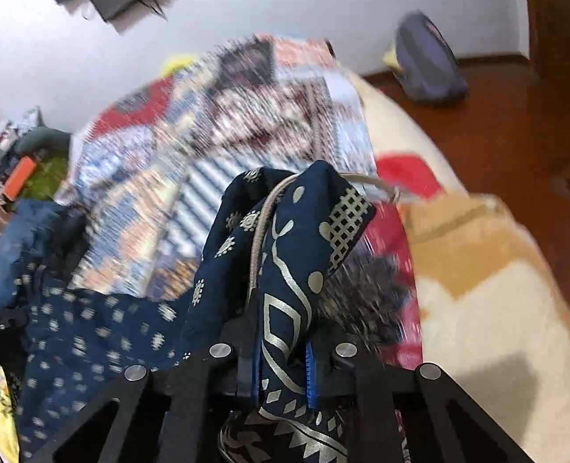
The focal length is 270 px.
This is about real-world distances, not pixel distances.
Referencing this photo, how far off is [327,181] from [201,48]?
4.617 ft

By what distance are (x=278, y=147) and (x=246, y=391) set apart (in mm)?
378

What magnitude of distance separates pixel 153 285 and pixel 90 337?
9.3 centimetres

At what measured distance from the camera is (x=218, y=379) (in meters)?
0.068

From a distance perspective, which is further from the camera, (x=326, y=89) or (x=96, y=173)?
(x=96, y=173)

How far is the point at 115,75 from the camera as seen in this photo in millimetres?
1115

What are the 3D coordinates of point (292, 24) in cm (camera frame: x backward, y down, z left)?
(-104.3, -100.2, -4.3)

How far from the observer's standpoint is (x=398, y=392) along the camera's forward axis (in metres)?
0.062

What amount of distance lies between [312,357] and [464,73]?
169.8 centimetres

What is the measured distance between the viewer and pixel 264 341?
0.264ft

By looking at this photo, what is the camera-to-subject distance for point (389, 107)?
16.08 inches

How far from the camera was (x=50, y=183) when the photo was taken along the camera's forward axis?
1.212m

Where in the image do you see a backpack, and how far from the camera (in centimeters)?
(428,61), 93.3 centimeters

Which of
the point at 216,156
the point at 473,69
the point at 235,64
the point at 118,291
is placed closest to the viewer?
the point at 118,291

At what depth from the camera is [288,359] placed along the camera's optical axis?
0.270 ft

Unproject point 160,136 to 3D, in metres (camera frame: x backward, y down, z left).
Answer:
(-0.548, -0.217, 0.282)

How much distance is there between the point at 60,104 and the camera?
114.1 centimetres

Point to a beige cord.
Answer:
[259, 230]

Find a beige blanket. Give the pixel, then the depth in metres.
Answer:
(485, 314), 0.150 metres

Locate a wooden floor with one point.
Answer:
(507, 123)

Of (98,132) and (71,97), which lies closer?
(98,132)
